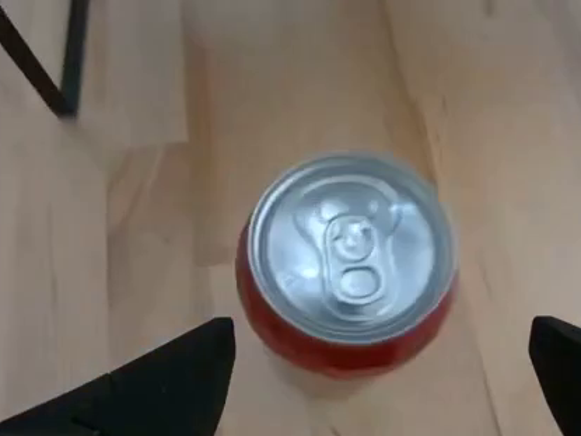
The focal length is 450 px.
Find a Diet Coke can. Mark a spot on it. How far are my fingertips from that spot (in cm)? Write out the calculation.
Where the fingertips would meet: pixel (387, 330), depth ≈ 10.9 cm
Diet Coke can: pixel (346, 260), depth ≈ 12.3 cm
Ahead = object depth − fingertip depth = 12.3 − 10.9 = 1.4 cm
Right of the fingertips ≈ -1.0 cm
Down from the fingertips ≈ -1.7 cm
Straight-line distance = √(ahead² + right² + down²) = √(1.4² + (-1.0)² + (-1.7)²) = 2.4 cm
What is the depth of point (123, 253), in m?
0.24
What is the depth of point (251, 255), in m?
0.12
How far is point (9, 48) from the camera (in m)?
0.21
